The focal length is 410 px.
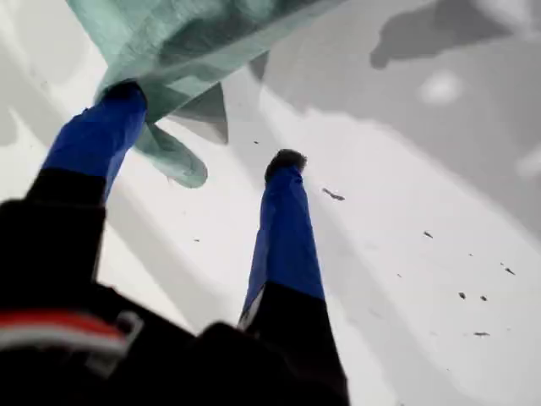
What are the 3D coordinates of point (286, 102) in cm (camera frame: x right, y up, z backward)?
(0.9, 4.7, -19.3)

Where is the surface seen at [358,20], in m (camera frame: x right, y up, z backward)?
(0.034, 0.069, -0.158)

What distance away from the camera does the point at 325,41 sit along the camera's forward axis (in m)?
0.17

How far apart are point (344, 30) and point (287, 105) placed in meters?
0.04

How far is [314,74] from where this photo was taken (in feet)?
0.58

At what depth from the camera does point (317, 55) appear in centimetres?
17.3

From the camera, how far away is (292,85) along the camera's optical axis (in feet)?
0.61

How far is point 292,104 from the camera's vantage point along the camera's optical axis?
0.19m

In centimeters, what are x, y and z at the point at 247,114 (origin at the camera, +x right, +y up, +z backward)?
(-1.0, 4.5, -20.8)

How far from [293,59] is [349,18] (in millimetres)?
30

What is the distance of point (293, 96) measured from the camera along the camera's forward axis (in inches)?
7.45

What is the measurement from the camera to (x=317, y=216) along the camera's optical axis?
8.63 inches

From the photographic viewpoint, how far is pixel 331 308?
9.86 inches

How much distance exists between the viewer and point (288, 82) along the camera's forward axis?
0.19m
